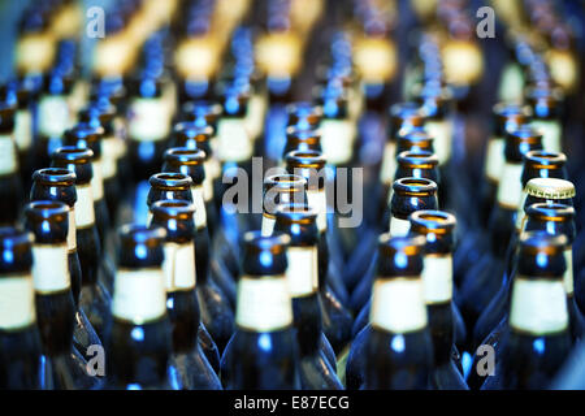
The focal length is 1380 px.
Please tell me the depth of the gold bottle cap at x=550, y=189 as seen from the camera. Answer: 84.8 cm.
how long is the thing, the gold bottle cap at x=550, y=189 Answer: 3.0 cm.
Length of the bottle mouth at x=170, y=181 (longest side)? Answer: 2.6 cm.
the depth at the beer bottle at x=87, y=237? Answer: 88.8 cm.
